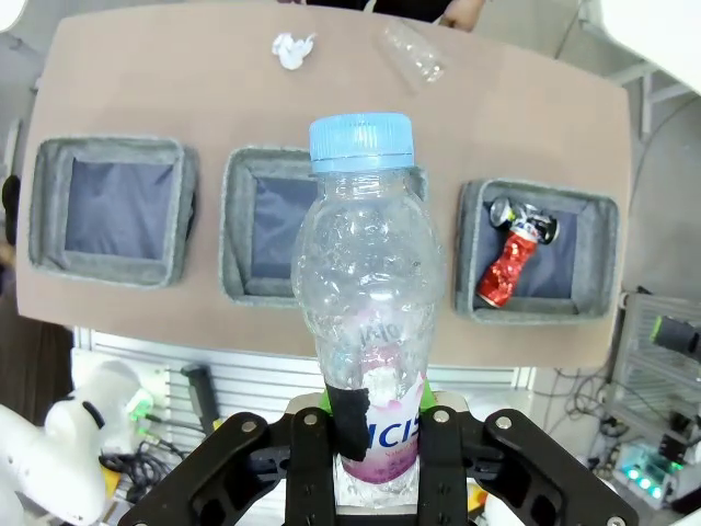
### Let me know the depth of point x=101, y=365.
72.4 centimetres

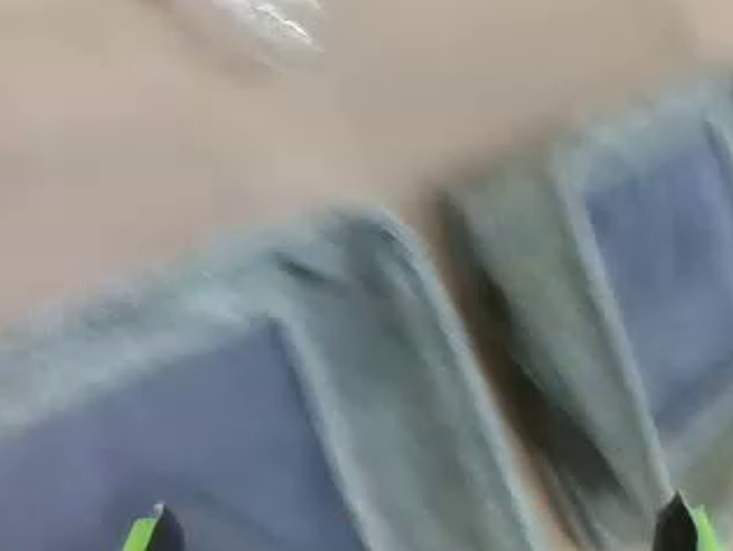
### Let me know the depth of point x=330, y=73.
41.1 centimetres

